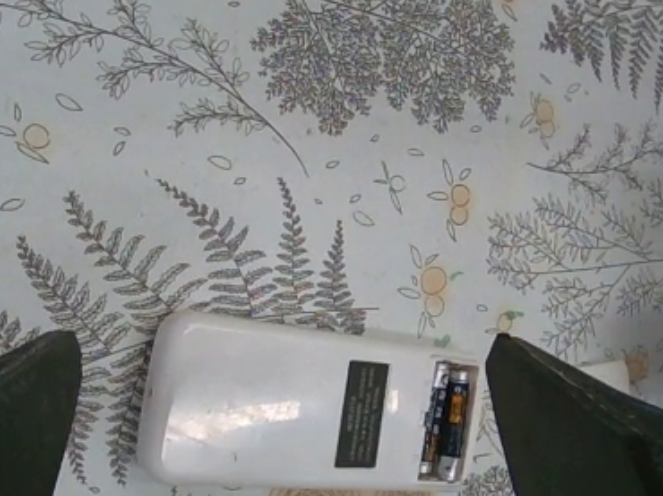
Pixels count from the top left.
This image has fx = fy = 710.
Work out how far the spot at pixel x=373, y=495 is from the camera's viewpoint. [inches] A rough figure will do. Answer in JSON.
Answer:
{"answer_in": 10}
Find the distance between the spot at pixel x=368, y=6 and the camera. [inches] A rough figure will do. Answer in JSON.
Answer:
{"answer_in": 10}
Camera distance of the spot at pixel x=536, y=90, in inches? A rough figure will do. Answer in JSON.
Answer:
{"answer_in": 12}
So how far away from us is the spot at pixel x=508, y=40 in this picture, in inches? A rough figure will do. Answer in JSON.
Answer:
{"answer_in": 12}
I want to know how far the spot at pixel x=262, y=287 is from the camera. [inches] A rough figure will do. Answer in JSON.
Answer:
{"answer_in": 10}
Quick check: how far is the spot at pixel x=217, y=154 from the spot at pixel x=536, y=90, in inches? A rough figure will do. Answer in JSON.
Answer:
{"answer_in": 6}
What depth does the camera see the spot at pixel x=217, y=154 at, in inches? A rough figure will do. Answer in JSON.
Answer:
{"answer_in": 9}
What is the true 3D distance from the spot at pixel x=377, y=367 to the spot at pixel x=368, y=6, in inches? A rough figure will do. Answer in JSON.
Answer:
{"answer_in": 5}
